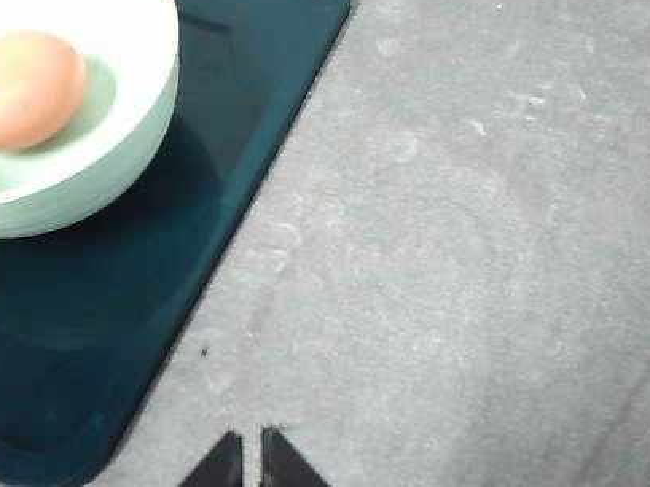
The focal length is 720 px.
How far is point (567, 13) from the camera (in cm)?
31.9
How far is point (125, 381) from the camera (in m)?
0.256
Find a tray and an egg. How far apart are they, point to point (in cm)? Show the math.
Tray: at (10, 354), depth ≈ 27.0 cm
Egg: at (15, 93), depth ≈ 27.9 cm
Offset in the image plane ≈ 10.0 cm
Depth offset = 27.9 − 27.0 = 0.9 cm
Total distance = √(offset in the image plane² + depth offset²) = √(10.0² + 0.9²) = 10.0 cm
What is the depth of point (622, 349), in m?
0.247
